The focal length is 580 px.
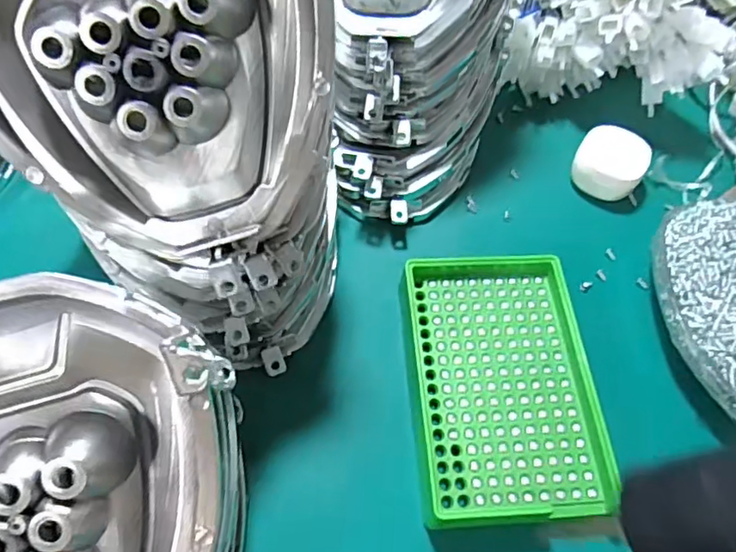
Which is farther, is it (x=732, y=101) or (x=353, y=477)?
(x=732, y=101)

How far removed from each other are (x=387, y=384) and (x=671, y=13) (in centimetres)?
29.2

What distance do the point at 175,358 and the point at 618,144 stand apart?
0.328 metres

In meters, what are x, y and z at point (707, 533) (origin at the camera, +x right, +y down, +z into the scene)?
(0.092, 0.070, 0.156)

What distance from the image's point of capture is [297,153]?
0.684 ft

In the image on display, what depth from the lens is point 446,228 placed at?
374 millimetres

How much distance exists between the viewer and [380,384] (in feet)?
1.037

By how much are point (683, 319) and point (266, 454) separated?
23.2 cm

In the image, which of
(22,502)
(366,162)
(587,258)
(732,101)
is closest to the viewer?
(22,502)

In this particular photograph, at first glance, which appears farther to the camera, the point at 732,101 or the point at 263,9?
the point at 732,101

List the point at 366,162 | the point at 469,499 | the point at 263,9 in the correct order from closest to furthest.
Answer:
the point at 263,9
the point at 469,499
the point at 366,162

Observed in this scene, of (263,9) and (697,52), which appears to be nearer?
(263,9)

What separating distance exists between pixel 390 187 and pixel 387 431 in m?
0.145

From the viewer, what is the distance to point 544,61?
1.248 ft

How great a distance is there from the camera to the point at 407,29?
0.294 m

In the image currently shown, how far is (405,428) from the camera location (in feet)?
0.998

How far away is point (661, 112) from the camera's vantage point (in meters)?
0.430

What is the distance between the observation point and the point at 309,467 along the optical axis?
29.4 centimetres

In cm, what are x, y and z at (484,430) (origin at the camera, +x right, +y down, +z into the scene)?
(5.9, 7.8, 29.3)

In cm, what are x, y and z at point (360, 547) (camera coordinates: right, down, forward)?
(-0.4, 13.1, 28.0)

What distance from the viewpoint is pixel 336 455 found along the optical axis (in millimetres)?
299

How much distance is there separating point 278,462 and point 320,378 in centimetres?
4.8

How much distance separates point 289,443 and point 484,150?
0.240 m
